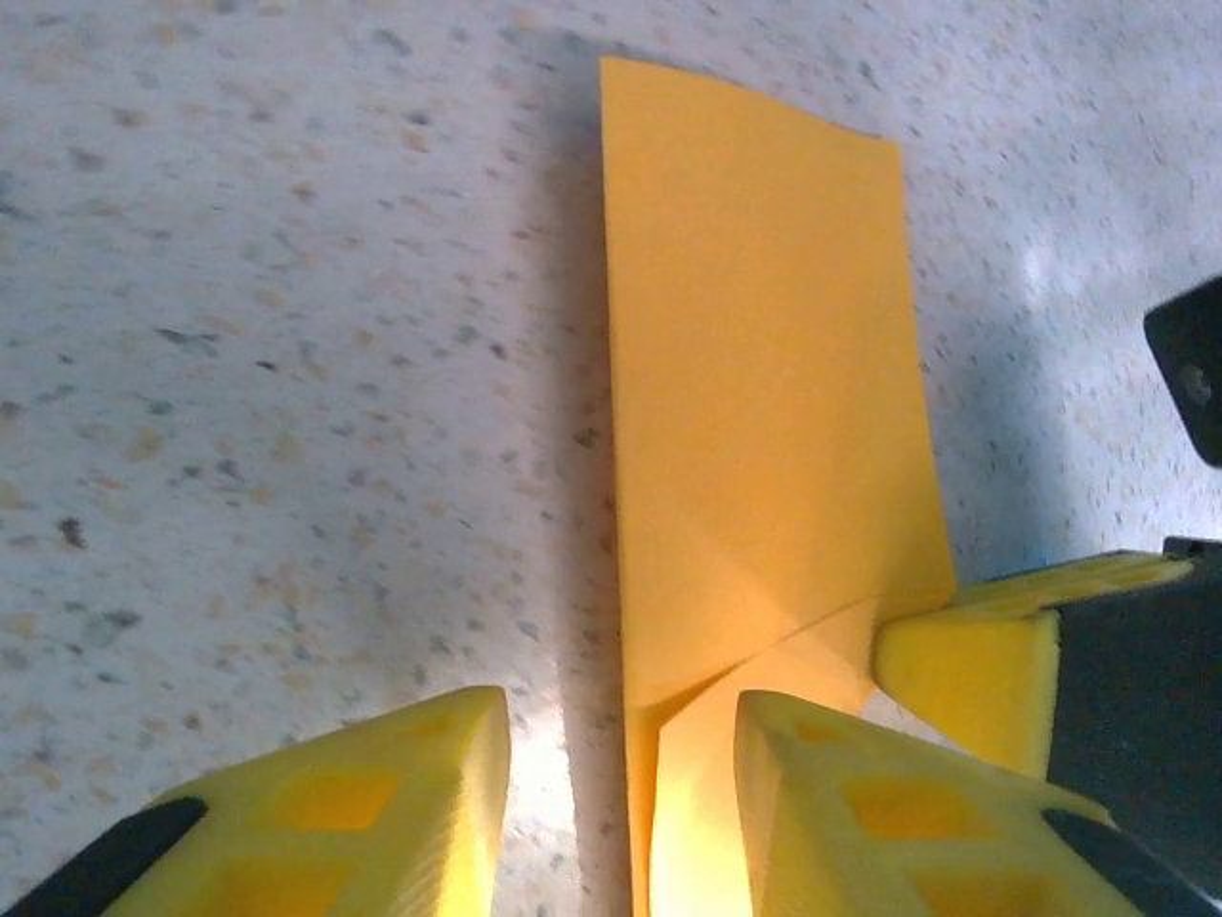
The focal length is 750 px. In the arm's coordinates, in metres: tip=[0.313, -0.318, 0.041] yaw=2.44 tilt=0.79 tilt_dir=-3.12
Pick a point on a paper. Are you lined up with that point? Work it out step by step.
Paper: at (764, 383)
Spot straight below the gripper: (508, 677)
Error right in the picture ≈ 0.053 m
Error up in the picture ≈ 0.050 m
Picture right, in the arm's axes = (cos(yaw), sin(yaw)) = (cos(2.44), sin(2.44)) = (-0.764, 0.645)
Picture up, in the arm's axes = (-sin(yaw), cos(yaw)) = (-0.645, -0.764)
Move = error right · picture right + error up · picture up = 0.053 · (-0.764, 0.645) + 0.050 · (-0.645, -0.764) = (-0.073, -0.004) m
New position = tip + move = (0.313, -0.318) + (-0.073, -0.004) = (0.240, -0.322) m
Length of the move = √((-0.073)² + (-0.004)²) = 0.073 m
Lined up (within 0.02 m)? 0.073 ≥ 0.02, so no
